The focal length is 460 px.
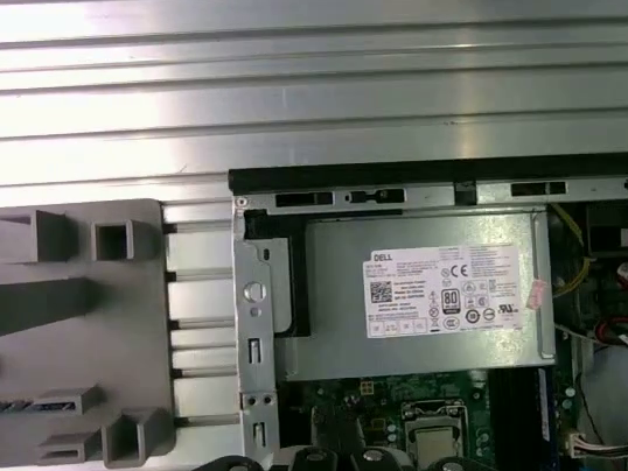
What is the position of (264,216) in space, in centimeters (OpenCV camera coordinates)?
(-2.3, -0.9, 21.5)

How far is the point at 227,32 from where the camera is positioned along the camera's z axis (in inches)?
15.28

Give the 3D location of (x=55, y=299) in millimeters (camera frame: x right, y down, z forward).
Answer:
(-183, 45, 322)

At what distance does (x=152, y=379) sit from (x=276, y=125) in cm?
23.1

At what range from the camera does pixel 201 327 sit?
1.239ft

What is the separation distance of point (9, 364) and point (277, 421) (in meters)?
0.275

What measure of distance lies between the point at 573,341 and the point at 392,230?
0.817ft

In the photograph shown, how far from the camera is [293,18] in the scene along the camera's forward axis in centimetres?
39.1

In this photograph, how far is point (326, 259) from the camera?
8.84 inches

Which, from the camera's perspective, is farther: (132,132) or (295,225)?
(132,132)

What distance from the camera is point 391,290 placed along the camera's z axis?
0.226 m

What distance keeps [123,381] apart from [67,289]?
3.42 inches

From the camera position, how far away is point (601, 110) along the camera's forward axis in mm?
397

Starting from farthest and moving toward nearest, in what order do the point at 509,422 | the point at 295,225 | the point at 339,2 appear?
1. the point at 339,2
2. the point at 509,422
3. the point at 295,225

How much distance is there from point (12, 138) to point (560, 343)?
1.573 feet

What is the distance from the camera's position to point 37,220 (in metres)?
0.333

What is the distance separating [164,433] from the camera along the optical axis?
358 mm

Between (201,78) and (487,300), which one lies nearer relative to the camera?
(487,300)

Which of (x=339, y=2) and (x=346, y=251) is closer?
(x=346, y=251)

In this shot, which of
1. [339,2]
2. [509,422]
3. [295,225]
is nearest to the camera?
[295,225]

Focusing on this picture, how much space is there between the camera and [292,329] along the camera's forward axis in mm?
212

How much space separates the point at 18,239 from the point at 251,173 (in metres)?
0.263

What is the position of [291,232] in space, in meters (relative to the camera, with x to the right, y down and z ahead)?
(-0.011, -0.001, 0.215)
